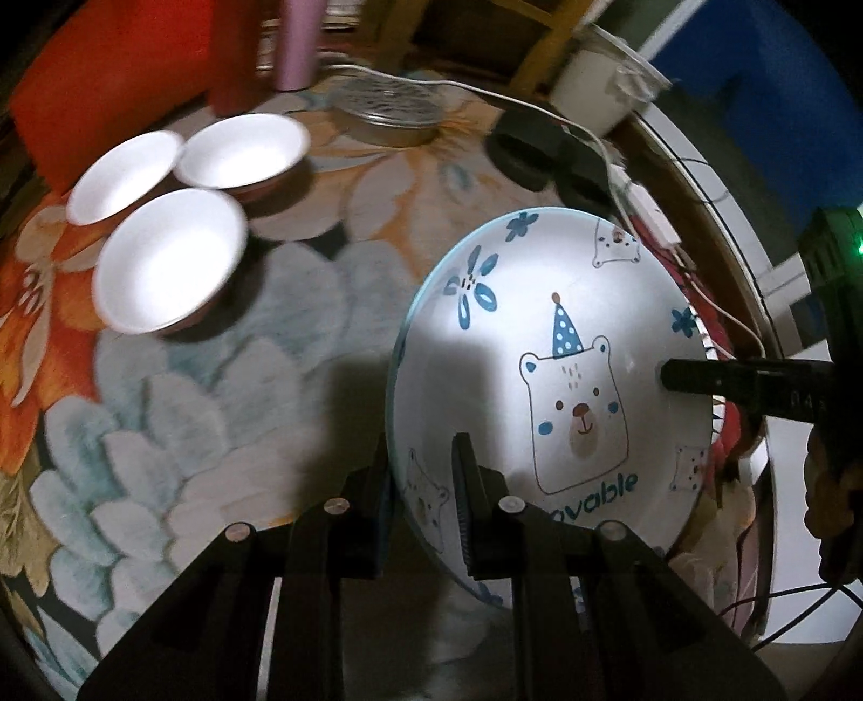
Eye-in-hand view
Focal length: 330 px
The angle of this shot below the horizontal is 61 degrees.
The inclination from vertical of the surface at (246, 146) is 55 degrees.
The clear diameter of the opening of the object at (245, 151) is 98 millimeters.
